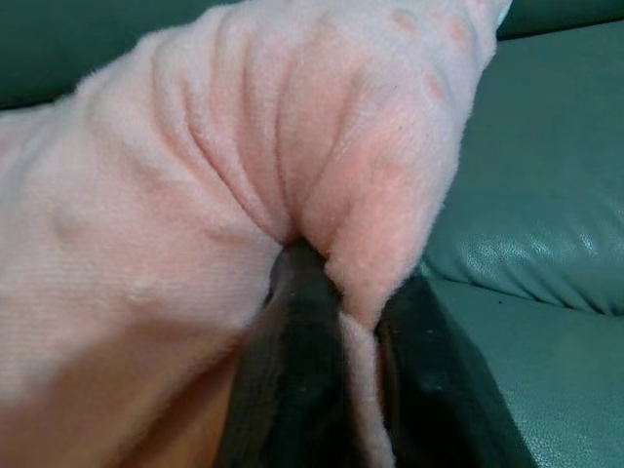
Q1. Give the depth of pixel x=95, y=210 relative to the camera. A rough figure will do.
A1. About 0.09 meters.

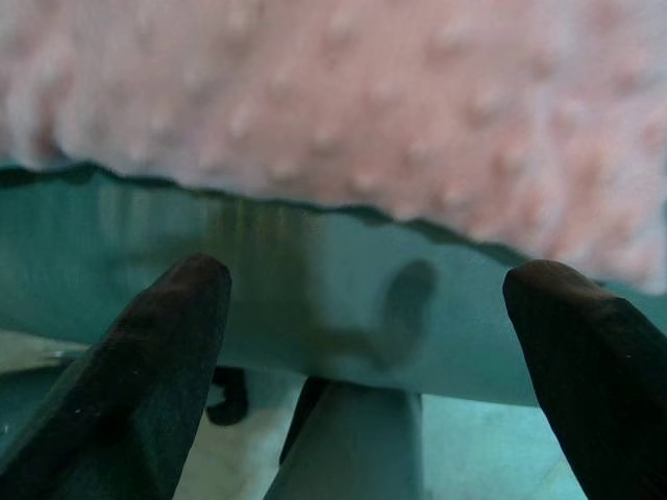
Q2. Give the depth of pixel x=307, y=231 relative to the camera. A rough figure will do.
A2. About 0.18 meters.

